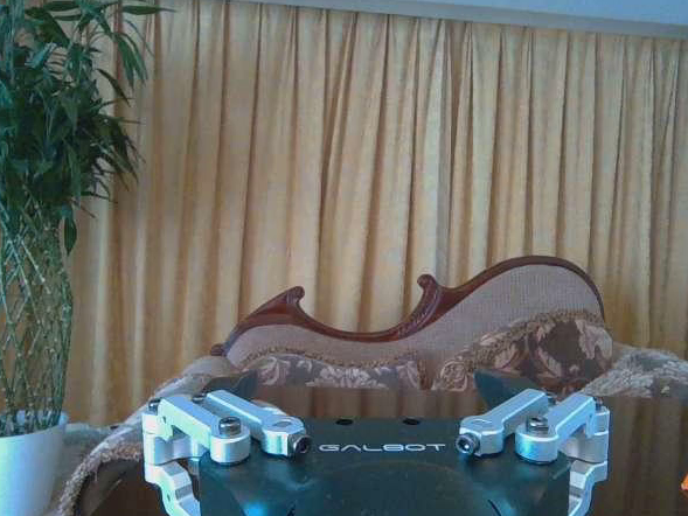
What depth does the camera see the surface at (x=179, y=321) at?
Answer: 2.4 meters
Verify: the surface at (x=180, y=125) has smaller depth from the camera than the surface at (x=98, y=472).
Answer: nope
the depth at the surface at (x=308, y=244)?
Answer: 2.4 meters
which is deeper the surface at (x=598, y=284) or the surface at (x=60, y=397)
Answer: the surface at (x=598, y=284)
